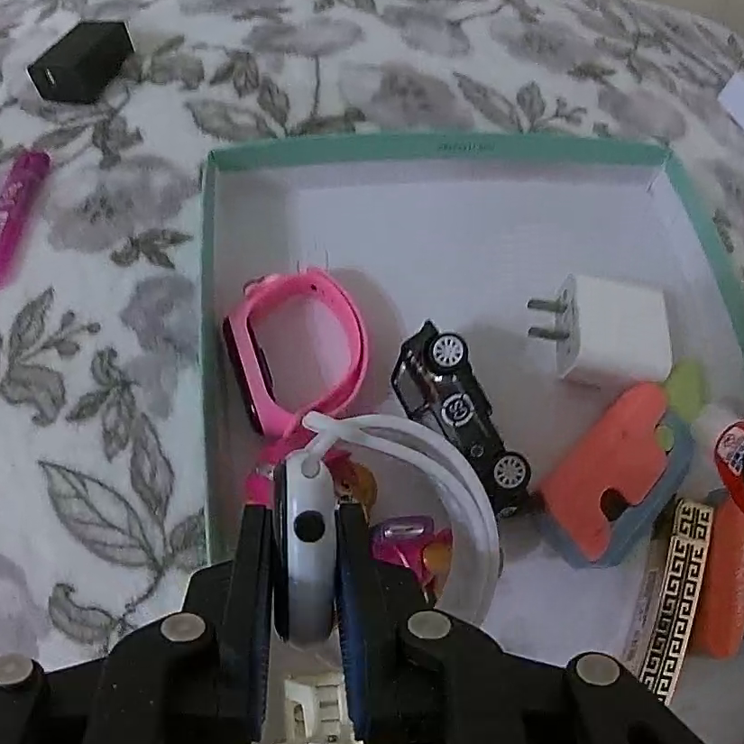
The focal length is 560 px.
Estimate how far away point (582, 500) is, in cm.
17.1
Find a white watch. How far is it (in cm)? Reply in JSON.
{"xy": [309, 554], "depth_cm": 10.0}
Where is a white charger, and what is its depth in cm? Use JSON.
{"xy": [605, 328], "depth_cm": 18.7}
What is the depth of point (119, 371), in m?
0.222
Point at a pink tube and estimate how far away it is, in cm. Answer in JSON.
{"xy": [10, 220], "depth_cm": 24.3}
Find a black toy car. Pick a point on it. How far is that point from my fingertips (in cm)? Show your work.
Where the fingertips would meet: pixel (294, 523), depth ≈ 13.1 cm
Black toy car: pixel (465, 418), depth ≈ 17.3 cm
Forward = object depth − fingertip depth = 17.3 − 13.1 = 4.2 cm
Right of the fingertips ≈ 5.5 cm
Down from the fingertips ≈ -2.2 cm
Total distance = √(forward² + right² + down²) = √(4.2² + 5.5² + (-2.2)²) = 7.3 cm
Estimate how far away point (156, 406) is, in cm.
21.6
